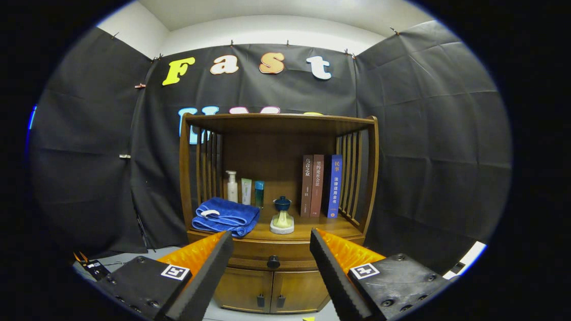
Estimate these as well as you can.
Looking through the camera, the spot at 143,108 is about 953 mm away.
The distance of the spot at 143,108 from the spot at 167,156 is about 588 mm.
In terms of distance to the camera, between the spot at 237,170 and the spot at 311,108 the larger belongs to the spot at 311,108.
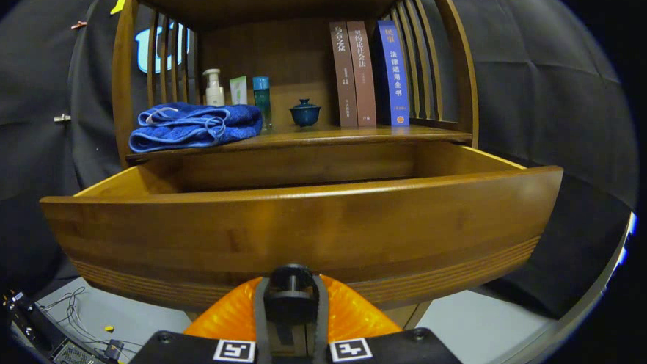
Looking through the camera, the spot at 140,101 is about 782 mm away.
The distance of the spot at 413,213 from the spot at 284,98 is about 544 mm.
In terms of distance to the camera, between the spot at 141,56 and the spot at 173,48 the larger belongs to the spot at 141,56.
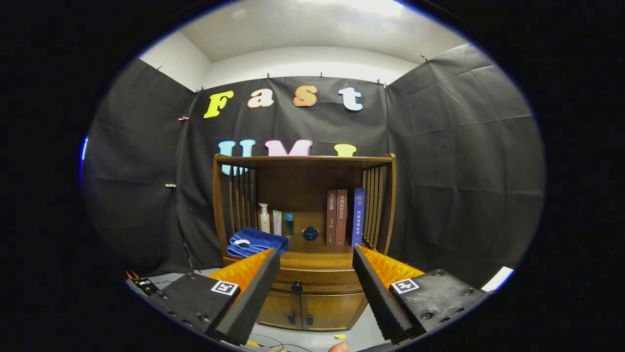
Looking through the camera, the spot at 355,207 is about 589 mm away.
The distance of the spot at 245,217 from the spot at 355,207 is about 477 mm.
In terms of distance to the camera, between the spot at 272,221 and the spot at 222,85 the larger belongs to the spot at 222,85.
